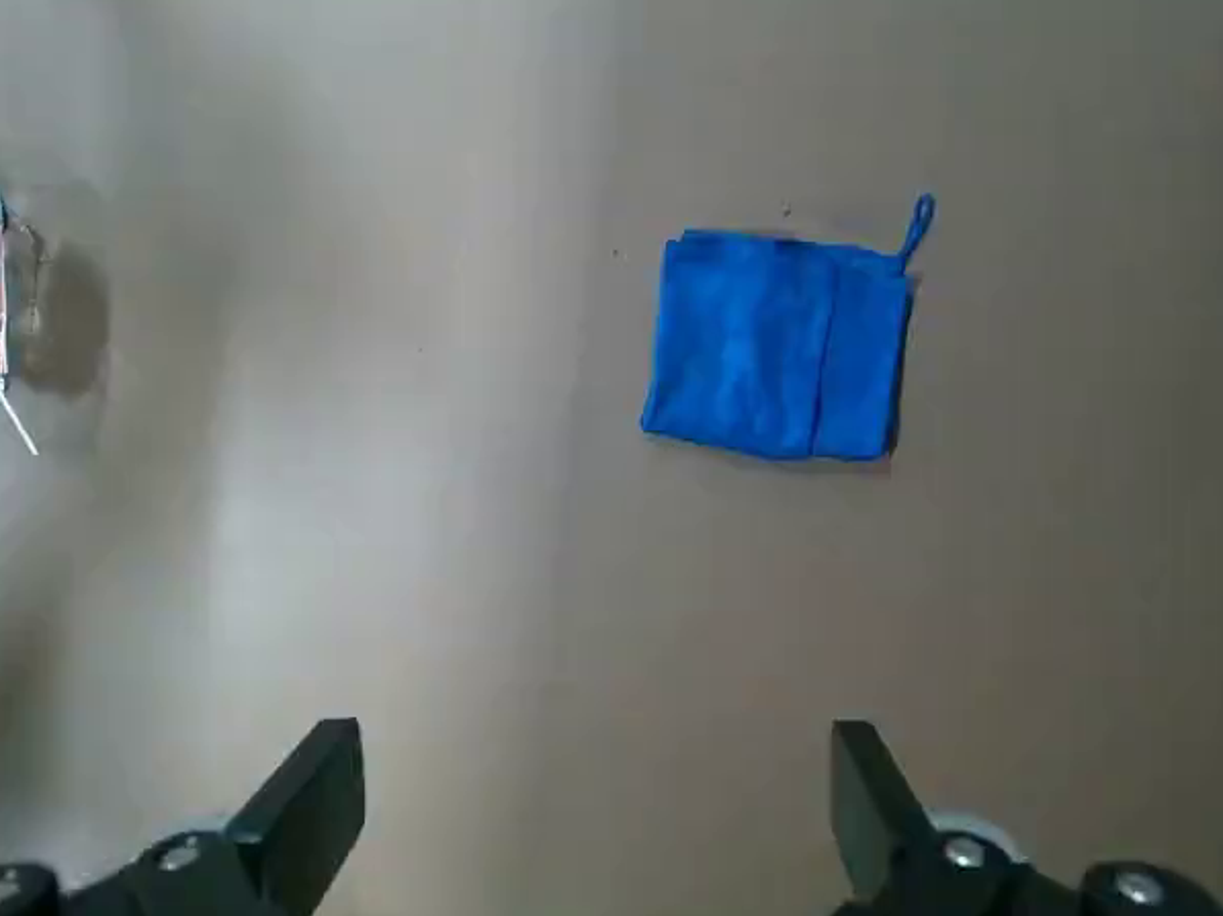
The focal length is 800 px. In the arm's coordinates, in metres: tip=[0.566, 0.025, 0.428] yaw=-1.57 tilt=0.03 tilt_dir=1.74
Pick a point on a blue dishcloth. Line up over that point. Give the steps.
Blue dishcloth: at (777, 355)
Spot straight below the gripper: (653, 454)
Error right in the image ≈ 0.087 m
Error up in the image ≈ 0.071 m
Image right, in the arm's axes = (cos(yaw), sin(yaw)) = (cos(-1.57), sin(-1.57)) = (0.001, -1.000)
Image up, in the arm's axes = (-sin(yaw), cos(yaw)) = (1.000, 0.001)
Move = error right * image right + error up * image up = 0.087 * (0.001, -1.000) + 0.071 * (1.000, 0.001) = (0.071, -0.087) m
Target = tip + move = (0.566, 0.025) + (0.071, -0.087) = (0.637, -0.062) m
Distance to move = sqrt(0.071^2 + (-0.087)^2) = 0.112 m
Lined up before moving (within 0.02 m)? 0.112 >= 0.02, so no
